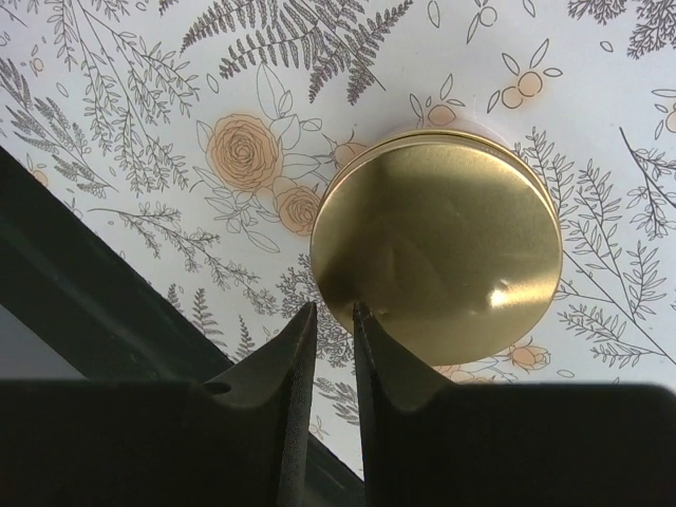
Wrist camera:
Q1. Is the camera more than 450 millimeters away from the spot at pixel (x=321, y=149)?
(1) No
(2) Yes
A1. 1

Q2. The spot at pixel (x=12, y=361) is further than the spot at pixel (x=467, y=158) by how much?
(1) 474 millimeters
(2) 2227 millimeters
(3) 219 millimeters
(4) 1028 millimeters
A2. 3

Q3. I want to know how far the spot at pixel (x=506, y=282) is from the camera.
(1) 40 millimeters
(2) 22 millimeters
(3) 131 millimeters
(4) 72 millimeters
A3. 3

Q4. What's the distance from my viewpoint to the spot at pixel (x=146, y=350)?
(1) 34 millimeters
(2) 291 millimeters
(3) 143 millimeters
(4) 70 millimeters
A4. 2

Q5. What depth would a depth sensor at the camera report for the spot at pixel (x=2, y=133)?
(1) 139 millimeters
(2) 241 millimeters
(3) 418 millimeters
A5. 2

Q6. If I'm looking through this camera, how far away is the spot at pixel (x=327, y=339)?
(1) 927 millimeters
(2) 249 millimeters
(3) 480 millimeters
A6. 2

